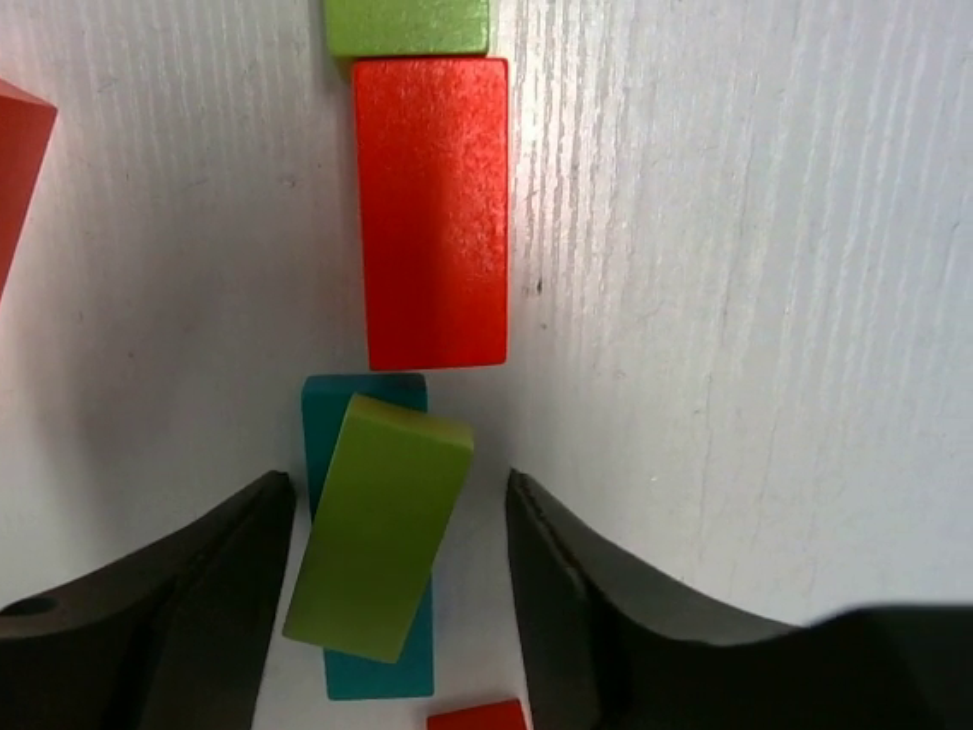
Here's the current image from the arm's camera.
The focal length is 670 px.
How wide do my fingers need to spread to hold the red block near <431, 113>?
1. 3 mm
2. 12 mm
3. 24 mm
4. 6 mm
Answer:
3
Estimate depth: the teal block near <354, 677>.
1. 155 mm
2. 326 mm
3. 472 mm
4. 225 mm
Answer:
1
How long is the red block near <431, 113> physically?
1. 11 mm
2. 49 mm
3. 23 mm
Answer:
2
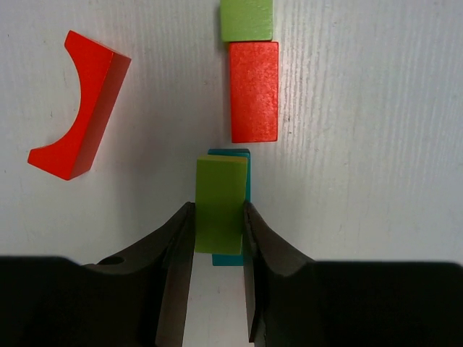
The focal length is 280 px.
Estimate depth: the red block near <253, 59>.
1. 140 mm
2. 73 mm
Answer:
1
